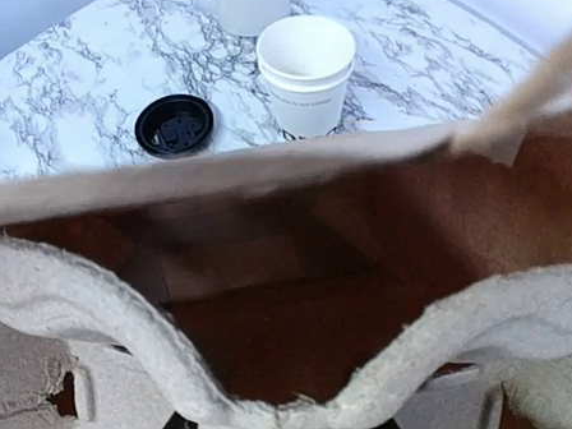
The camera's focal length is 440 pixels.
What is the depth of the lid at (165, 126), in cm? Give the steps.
True span ≈ 8.9 cm
Opposite edges: (135, 126), (212, 126)
Apparent span = 212 - 135 = 77 px
Depth = focal length × true span / apparent span = 440 × 8.9 / 77 = 50.9 cm
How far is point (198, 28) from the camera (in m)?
0.599
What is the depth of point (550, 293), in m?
0.060
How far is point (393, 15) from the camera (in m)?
0.588
